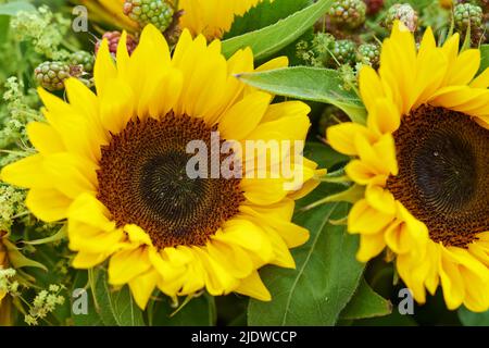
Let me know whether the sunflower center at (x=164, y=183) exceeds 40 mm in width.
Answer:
yes
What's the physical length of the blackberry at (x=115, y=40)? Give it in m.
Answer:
about 0.019 m
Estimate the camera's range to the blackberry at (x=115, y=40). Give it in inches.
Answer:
about 23.9 in
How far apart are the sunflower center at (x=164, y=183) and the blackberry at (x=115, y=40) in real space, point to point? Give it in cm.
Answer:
about 7.2 cm
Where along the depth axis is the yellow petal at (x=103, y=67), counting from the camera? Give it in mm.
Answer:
about 554 mm
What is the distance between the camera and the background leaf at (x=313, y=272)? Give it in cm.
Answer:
about 59.2 cm
